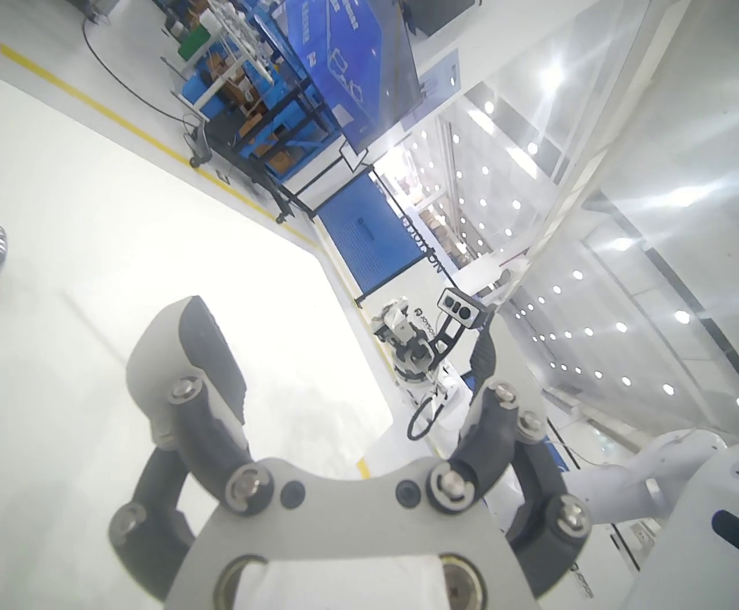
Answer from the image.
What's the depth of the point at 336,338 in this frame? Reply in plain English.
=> The distance between the lens and the point at 336,338 is 76 cm.
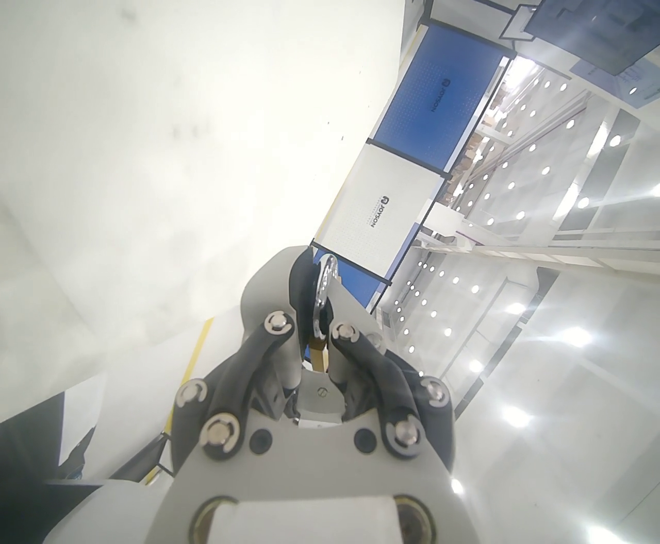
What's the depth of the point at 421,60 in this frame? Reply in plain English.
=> The distance between the lens and the point at 421,60 is 279 cm.
